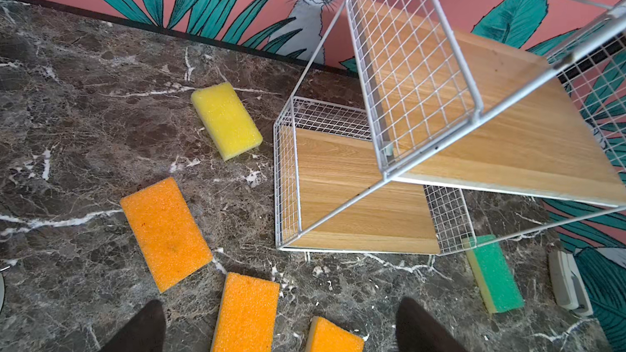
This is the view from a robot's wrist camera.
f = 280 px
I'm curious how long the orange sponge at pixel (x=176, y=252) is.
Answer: 11.4 centimeters
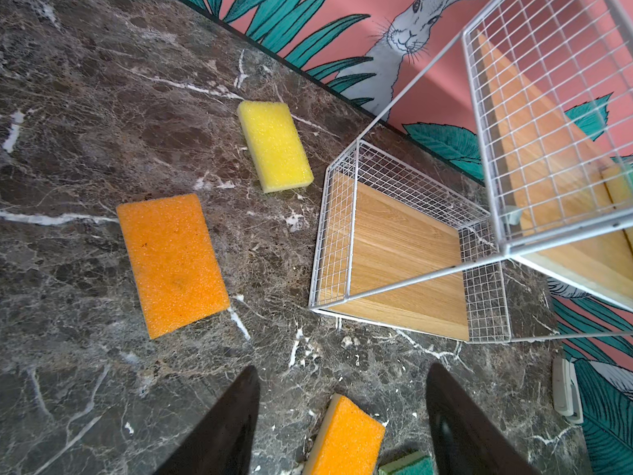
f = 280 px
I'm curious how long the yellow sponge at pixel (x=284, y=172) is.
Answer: 11.7 centimeters
